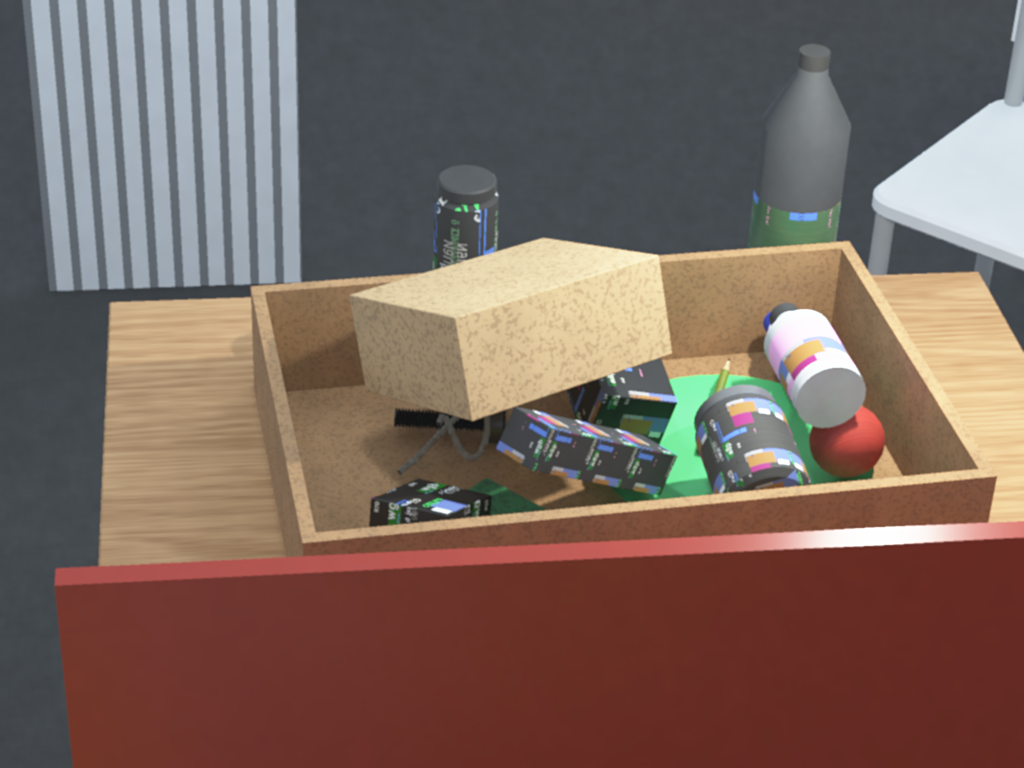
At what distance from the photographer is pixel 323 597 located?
1.69 meters

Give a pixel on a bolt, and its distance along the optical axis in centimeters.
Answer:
(462, 424), 215.3 centimeters

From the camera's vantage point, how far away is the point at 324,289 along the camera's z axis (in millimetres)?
2166

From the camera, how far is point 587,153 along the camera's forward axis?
13.924 ft

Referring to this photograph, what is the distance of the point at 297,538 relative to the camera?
74.17 inches

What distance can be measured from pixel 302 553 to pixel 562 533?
0.712 ft

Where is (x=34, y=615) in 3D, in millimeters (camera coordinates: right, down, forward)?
(-652, 316, 3092)

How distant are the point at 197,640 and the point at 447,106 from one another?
2.79 metres

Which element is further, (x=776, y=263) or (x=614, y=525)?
(x=776, y=263)

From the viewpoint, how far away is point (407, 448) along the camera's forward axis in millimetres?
2152

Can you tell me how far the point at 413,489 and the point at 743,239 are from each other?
2.10 metres

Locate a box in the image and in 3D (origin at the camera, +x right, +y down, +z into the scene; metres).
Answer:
[586, 451], at (0.065, 0.059, 1.975)

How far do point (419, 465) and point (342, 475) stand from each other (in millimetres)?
74

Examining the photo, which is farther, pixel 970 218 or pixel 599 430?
pixel 970 218

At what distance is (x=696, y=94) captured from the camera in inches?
175.67

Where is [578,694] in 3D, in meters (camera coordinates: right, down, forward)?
(0.052, 0.243, 1.772)

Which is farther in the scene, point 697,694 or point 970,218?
point 970,218

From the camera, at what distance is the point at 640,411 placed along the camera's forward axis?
210.7 cm

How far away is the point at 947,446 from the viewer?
2.02 metres
